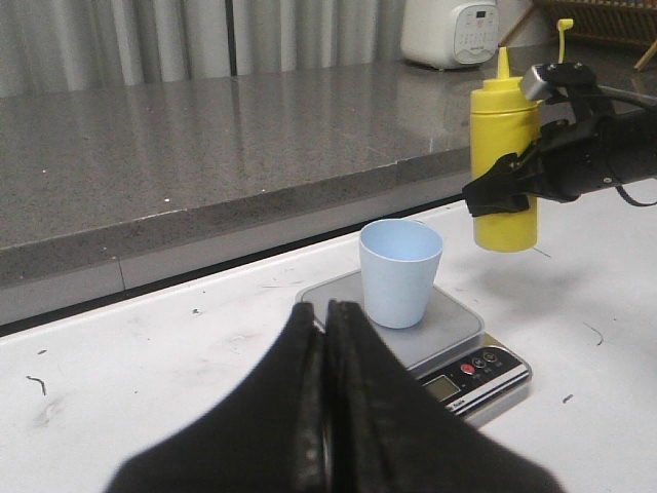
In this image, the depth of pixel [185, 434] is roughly 2.5 inches.
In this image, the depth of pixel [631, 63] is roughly 55.5 inches.
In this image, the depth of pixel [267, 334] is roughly 20.5 inches.
